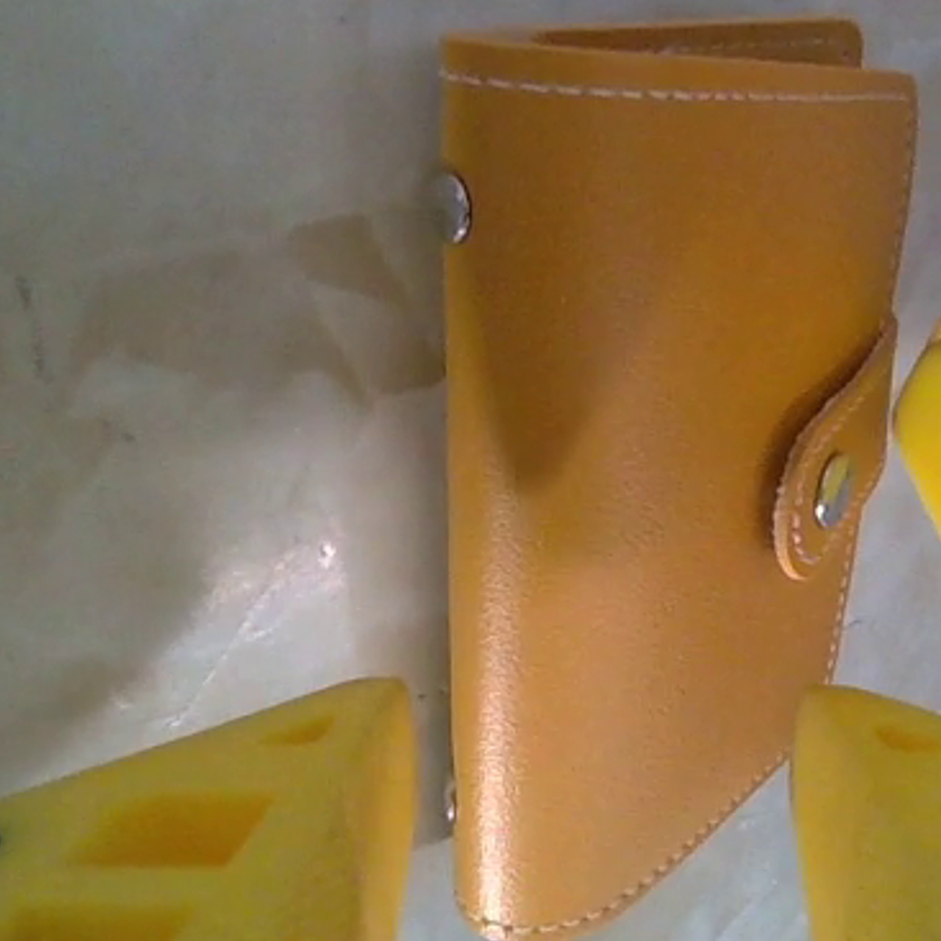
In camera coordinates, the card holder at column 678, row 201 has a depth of 10.0 cm.
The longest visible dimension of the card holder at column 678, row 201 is 10.8 cm.
